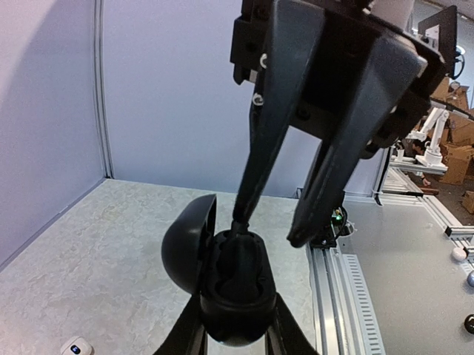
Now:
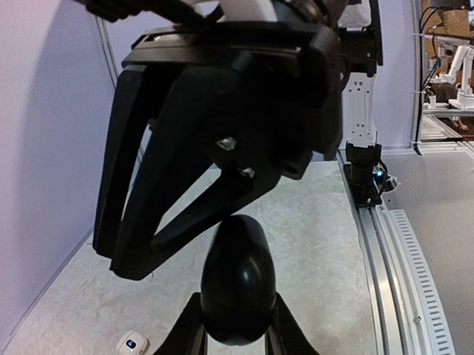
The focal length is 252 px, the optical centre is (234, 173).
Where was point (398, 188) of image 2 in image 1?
[354, 234]
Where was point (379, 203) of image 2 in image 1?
[334, 245]
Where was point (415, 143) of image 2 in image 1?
[377, 192]
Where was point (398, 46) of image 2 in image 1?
hidden
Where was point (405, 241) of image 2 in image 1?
[354, 285]
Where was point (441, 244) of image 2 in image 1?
[389, 291]
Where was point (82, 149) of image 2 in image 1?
[52, 141]
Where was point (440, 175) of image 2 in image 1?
[396, 226]
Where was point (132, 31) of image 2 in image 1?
[127, 33]
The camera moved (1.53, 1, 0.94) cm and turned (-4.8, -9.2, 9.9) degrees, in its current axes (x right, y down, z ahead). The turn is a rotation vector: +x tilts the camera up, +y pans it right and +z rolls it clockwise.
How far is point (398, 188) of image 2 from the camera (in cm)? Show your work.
Match in image 1: (354, 234)
Lens distortion: too large to triangulate
Depth ≈ 56.3 cm
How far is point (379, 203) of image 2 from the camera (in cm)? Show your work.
Match in image 1: (334, 245)
Lens distortion: too large to triangulate
Depth ≈ 52.8 cm
